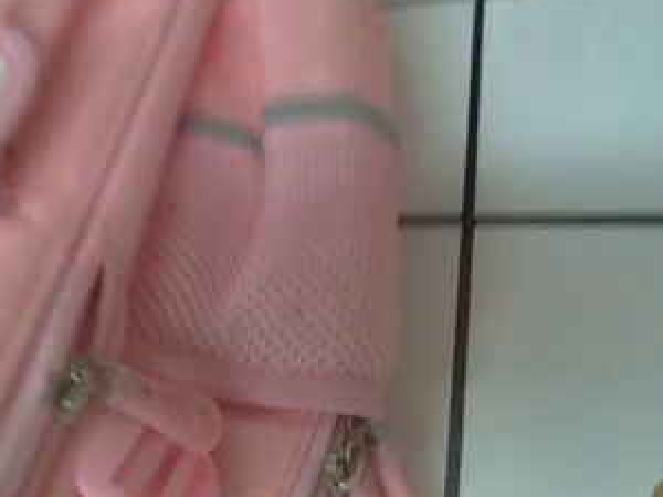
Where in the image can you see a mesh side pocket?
(272, 281)

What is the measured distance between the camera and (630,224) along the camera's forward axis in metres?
0.272

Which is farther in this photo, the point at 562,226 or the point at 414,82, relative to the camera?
the point at 414,82

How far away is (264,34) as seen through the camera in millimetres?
269

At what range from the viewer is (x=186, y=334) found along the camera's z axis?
21.7 centimetres

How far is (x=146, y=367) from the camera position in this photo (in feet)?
0.699

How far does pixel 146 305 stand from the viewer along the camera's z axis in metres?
0.217

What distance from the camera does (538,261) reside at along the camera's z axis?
0.272m

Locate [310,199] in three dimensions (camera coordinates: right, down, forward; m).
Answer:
(-0.006, -0.013, 0.235)

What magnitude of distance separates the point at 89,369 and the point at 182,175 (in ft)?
0.232

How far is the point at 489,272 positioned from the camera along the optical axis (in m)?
0.273

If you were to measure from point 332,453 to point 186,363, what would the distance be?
0.042m

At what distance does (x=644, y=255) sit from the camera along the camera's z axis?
0.266m

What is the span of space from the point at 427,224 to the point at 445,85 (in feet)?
0.186

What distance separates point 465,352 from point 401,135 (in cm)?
8.3

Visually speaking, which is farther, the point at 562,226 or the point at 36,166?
the point at 562,226

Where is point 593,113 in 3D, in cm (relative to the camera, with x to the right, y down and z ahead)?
(8.3, -4.3, 29.4)
